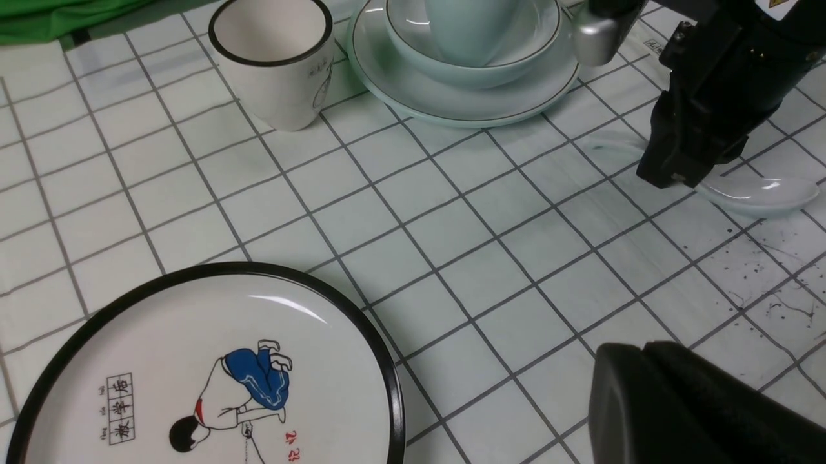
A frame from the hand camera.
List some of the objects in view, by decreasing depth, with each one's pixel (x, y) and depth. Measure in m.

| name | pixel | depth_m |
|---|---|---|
| white plate with black rim | [372, 55] | 0.446 |
| light green bowl | [536, 26] | 0.430 |
| white cup | [277, 56] | 0.409 |
| light green cup | [467, 33] | 0.401 |
| white plate with black rim | [239, 362] | 0.321 |

